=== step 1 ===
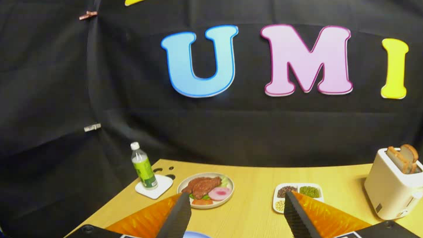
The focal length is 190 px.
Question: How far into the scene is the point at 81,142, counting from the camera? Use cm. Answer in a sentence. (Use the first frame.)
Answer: The camera sees the point at 81,142 at a depth of 88.8 cm.

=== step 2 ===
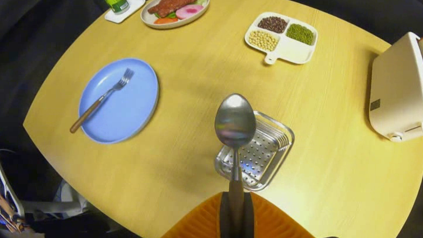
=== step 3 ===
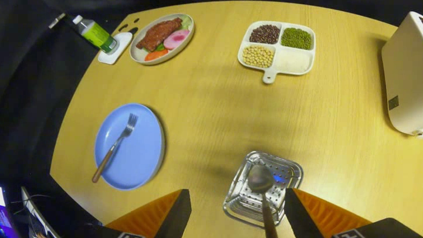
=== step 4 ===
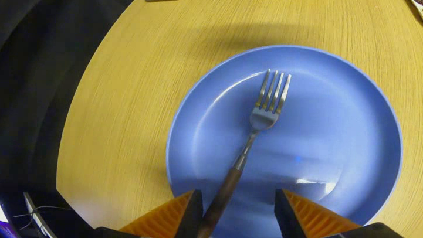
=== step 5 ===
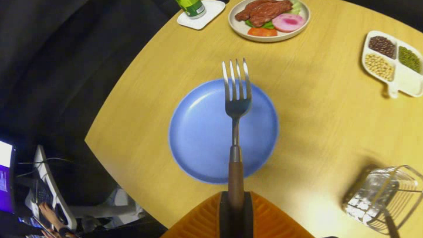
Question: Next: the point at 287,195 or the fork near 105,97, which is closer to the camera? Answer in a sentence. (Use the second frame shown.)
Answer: Between the fork near 105,97 and the point at 287,195, the nearer to the camera turns out to be the point at 287,195.

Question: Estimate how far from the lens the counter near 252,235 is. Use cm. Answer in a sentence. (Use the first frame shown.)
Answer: The depth of the counter near 252,235 is 41.1 cm.

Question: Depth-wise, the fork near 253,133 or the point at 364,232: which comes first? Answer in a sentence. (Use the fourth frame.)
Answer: Of the fork near 253,133 and the point at 364,232, the lower depth value goes to the point at 364,232.

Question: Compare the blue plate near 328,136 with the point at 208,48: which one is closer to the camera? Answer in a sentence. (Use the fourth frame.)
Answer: Of the blue plate near 328,136 and the point at 208,48, nearest the camera position is the blue plate near 328,136.

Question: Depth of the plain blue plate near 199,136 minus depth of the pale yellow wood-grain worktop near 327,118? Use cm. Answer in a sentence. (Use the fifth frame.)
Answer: Relative to the camera, the plain blue plate near 199,136 is deeper than the pale yellow wood-grain worktop near 327,118 by 7.4 cm.

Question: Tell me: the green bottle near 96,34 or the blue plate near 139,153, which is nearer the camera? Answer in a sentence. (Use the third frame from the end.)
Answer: Of the two, the green bottle near 96,34 and the blue plate near 139,153, the one nearest the camera is the blue plate.

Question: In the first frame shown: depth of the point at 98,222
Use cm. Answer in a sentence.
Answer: The camera depth at the point at 98,222 is 48.1 cm.

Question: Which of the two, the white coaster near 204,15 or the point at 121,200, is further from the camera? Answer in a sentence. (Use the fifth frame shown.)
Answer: As for the white coaster near 204,15 and the point at 121,200, the farther away is the point at 121,200.

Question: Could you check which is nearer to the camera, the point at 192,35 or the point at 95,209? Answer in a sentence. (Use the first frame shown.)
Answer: Between the point at 95,209 and the point at 192,35, the nearer to the camera turns out to be the point at 192,35.

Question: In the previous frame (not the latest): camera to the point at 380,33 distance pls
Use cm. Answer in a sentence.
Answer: The point at 380,33 has a depth from the camera of 14.3 cm.

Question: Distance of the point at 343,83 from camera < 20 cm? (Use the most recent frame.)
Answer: No.

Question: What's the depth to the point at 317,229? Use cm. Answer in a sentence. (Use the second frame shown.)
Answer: From the look of it, the point at 317,229 is 24.9 cm from the camera.

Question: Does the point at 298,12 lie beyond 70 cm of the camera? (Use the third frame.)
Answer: No.

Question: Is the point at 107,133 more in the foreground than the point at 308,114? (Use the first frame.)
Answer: No.

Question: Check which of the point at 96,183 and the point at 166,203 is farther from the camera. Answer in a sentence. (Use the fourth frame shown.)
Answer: Between the point at 96,183 and the point at 166,203, the greater distance from the camera belongs to the point at 96,183.

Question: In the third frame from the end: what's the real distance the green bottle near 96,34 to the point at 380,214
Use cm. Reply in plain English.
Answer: Straight-line distance, the green bottle near 96,34 to the point at 380,214: 87.6 cm.

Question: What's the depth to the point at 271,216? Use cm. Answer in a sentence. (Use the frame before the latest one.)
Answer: Along the camera's viewing axis, the point at 271,216 is 14.2 cm out.

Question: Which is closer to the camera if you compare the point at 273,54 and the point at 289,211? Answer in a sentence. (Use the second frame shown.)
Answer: Between the point at 273,54 and the point at 289,211, the one closer to the camera is the point at 289,211.

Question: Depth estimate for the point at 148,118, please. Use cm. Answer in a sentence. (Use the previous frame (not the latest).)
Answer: The range from the camera to the point at 148,118 is 22.6 cm.

